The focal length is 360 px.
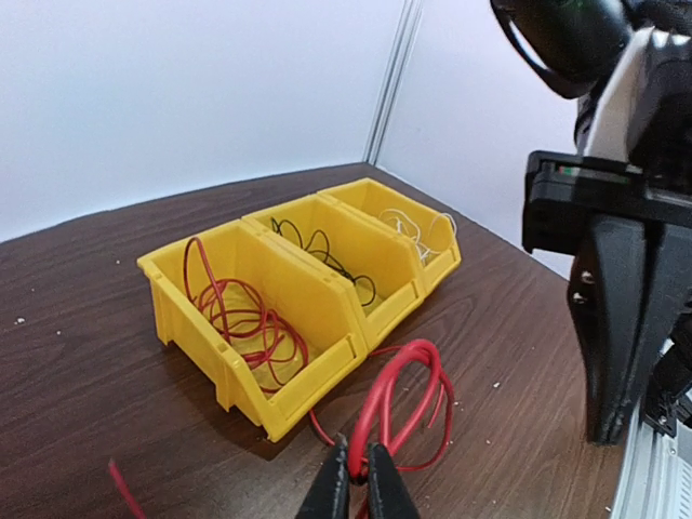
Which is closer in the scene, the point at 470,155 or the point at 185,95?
the point at 185,95

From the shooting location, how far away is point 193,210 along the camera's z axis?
495mm

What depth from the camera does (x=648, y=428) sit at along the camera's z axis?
33.3 cm

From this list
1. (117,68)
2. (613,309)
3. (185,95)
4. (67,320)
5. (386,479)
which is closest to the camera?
(386,479)

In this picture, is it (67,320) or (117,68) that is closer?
(67,320)

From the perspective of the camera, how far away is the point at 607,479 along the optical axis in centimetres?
26.9

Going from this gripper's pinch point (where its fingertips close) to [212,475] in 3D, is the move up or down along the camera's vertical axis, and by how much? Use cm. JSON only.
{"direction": "down", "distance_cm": 9.4}

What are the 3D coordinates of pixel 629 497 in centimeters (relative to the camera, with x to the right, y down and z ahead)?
(28.3, 23.4, 25.0)

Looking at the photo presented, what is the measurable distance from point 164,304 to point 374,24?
69.9cm

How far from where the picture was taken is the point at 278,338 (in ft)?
1.113

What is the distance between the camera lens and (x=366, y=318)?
12.47 inches

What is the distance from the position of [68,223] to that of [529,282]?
0.712 metres

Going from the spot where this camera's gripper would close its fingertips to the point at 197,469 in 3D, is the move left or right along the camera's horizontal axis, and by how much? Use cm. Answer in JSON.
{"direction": "left", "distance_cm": 11.5}

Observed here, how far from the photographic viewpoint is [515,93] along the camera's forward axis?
2.026ft

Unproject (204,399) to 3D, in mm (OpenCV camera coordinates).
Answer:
(-124, 106, 269)

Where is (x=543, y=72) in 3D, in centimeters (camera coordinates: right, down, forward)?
(9.3, -9.8, 14.6)

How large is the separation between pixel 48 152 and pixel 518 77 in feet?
2.656

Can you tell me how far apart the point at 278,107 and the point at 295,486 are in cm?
60.6

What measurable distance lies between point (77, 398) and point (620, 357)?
35.1 cm

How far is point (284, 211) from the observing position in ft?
1.296

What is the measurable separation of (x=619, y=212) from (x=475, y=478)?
25.1 centimetres

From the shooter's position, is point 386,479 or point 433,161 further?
point 433,161

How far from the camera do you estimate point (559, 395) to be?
360 millimetres

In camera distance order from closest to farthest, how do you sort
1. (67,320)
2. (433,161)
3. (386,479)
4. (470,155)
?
(386,479)
(67,320)
(470,155)
(433,161)

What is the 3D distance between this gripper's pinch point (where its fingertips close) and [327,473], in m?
0.020

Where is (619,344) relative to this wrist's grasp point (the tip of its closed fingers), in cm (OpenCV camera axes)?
(8.6, -2.8, 0.4)

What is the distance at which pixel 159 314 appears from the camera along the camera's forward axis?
28.4 centimetres
